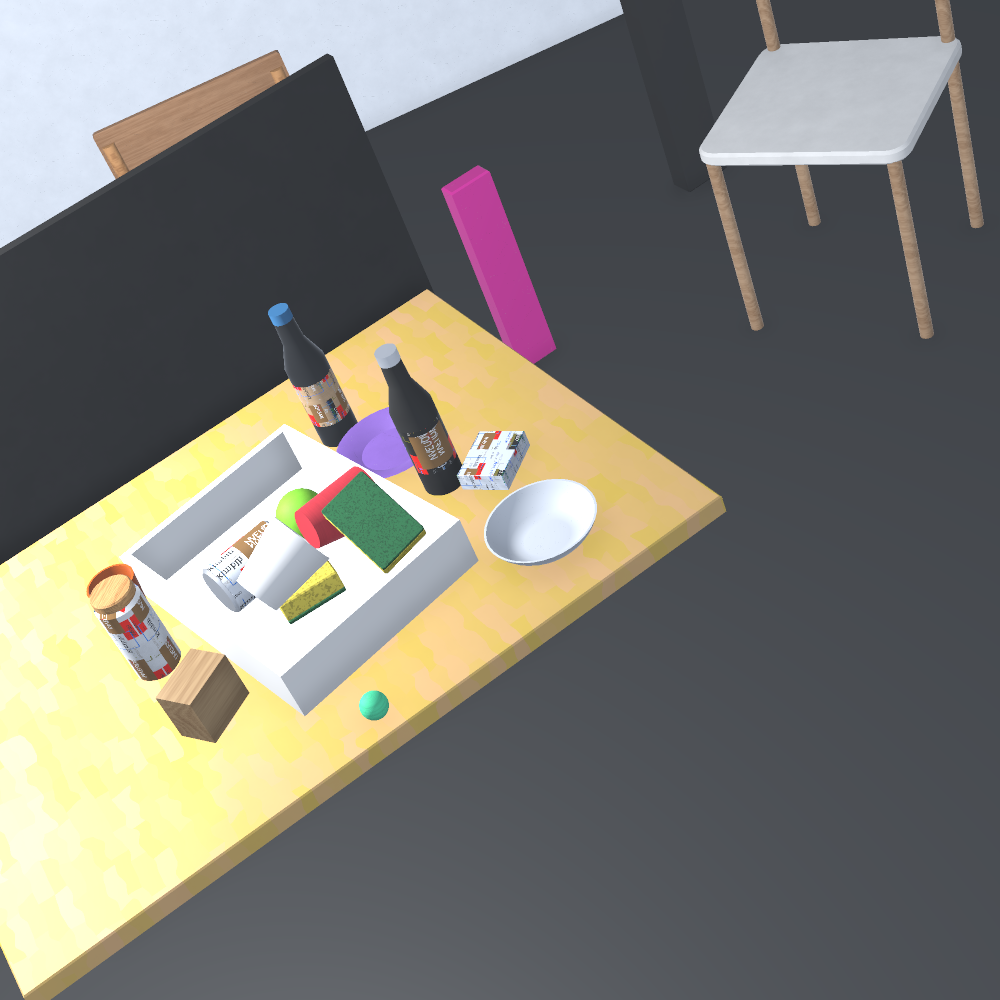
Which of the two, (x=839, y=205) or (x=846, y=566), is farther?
(x=839, y=205)

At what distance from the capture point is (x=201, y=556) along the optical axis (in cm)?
228.9

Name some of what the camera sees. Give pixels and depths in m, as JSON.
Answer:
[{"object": "bottle", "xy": [419, 425], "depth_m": 2.142}, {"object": "jar", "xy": [135, 627], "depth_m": 2.066}]

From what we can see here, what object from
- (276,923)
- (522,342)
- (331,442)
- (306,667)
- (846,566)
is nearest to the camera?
(306,667)

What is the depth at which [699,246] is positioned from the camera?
389.4cm

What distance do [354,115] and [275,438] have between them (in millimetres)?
504

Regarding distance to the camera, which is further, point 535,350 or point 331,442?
point 535,350

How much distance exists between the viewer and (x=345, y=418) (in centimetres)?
236.0

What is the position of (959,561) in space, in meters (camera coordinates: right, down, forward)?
(0.819, 0.110, 2.920)

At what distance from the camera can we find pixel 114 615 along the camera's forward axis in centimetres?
204.9

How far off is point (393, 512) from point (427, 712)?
267 mm

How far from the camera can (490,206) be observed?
3.505 meters

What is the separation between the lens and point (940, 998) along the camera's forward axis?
2336 mm

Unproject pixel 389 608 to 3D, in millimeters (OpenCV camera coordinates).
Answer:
(-137, 134, 2027)

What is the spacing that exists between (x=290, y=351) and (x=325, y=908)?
1049mm

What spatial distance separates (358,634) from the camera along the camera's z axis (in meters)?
2.008

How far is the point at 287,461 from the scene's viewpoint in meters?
2.342

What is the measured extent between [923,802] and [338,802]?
3.416 feet
